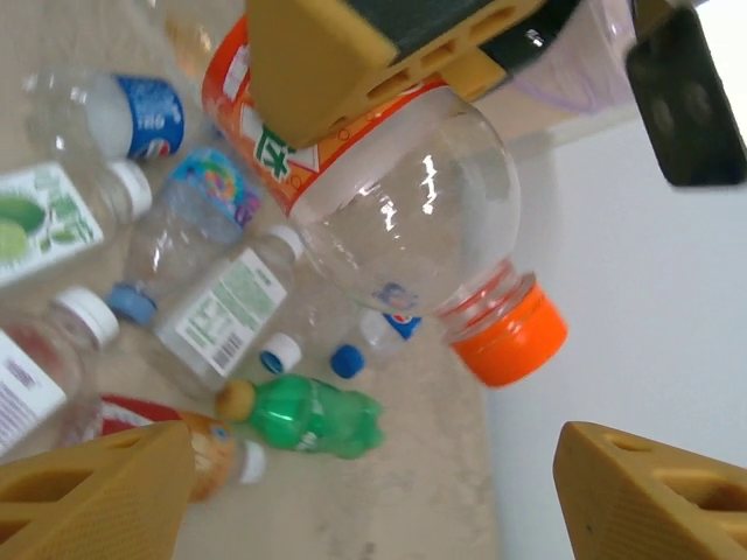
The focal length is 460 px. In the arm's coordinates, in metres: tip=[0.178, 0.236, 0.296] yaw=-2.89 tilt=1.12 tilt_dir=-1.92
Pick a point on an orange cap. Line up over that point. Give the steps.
Orange cap: pixel (510, 336)
Spot straight below the gripper: (26, 446)
Error right in the picture ≈ 0.035 m
Error up in the picture ≈ 0.026 m
Picture right, in the arm's axes = (cos(yaw), sin(yaw)) = (cos(-2.89), sin(-2.89)) = (-0.969, -0.249)
Picture up, in the arm's axes = (-sin(yaw), cos(yaw)) = (0.249, -0.969)
Move = error right · picture right + error up · picture up = 0.035 · (-0.969, -0.249) + 0.026 · (0.249, -0.969) = (-0.027, -0.034) m
Target = tip + move = (0.178, 0.236) + (-0.027, -0.034) = (0.151, 0.202) m
Distance to move = √((-0.027)² + (-0.034)²) = 0.043 m
Already lined up (within 0.02 m)? 0.043 ≥ 0.02, so no
